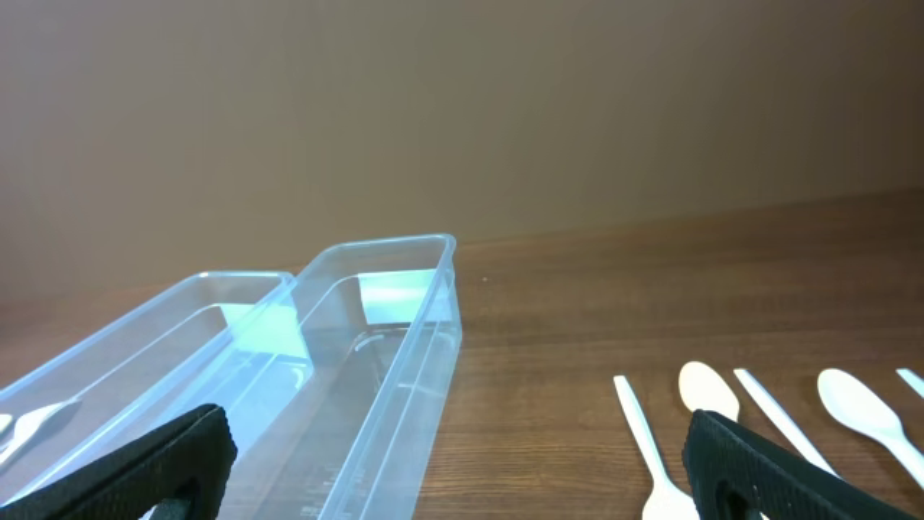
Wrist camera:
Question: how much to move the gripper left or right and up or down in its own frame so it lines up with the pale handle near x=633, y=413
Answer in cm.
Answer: right 12.1, down 16.2

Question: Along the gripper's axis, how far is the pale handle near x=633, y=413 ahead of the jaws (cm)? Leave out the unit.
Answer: 18.0

